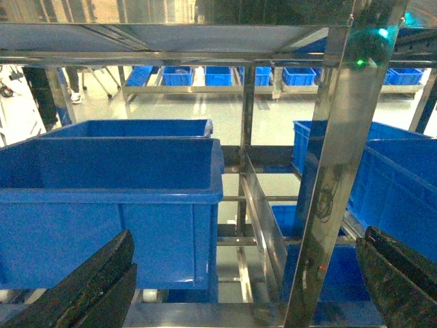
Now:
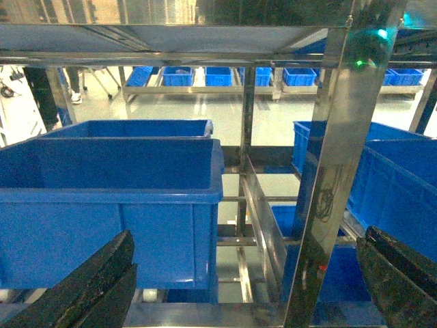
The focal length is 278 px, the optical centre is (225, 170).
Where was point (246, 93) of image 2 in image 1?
[246, 93]
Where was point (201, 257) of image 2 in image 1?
[201, 257]
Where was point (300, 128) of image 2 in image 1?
[300, 127]
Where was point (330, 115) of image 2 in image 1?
[330, 114]
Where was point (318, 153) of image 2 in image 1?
[319, 153]
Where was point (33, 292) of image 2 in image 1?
[33, 293]
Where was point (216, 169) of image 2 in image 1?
[216, 169]
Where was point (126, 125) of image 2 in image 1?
[126, 125]
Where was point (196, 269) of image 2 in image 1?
[196, 269]
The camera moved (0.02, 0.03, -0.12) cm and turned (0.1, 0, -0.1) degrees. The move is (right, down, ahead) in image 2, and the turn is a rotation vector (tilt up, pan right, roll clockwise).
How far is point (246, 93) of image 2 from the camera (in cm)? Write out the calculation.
Match in image 1: (246, 93)
Lens distortion: small
Without the rotation = (246, 93) rotated by (-0.1, 0, 0.1) degrees = (246, 94)
Parallax in y = 94 - 93 = 1 px, too small to triangulate
Depth by eye ≈ 96.3 cm
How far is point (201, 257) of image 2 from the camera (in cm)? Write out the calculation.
Match in image 1: (201, 257)
Lens distortion: small
Without the rotation = (201, 257) rotated by (-0.1, 0, 0.1) degrees = (201, 257)
Parallax in x = 201 - 201 = 0 px, too small to triangulate
Depth by eye ≈ 41.8 cm
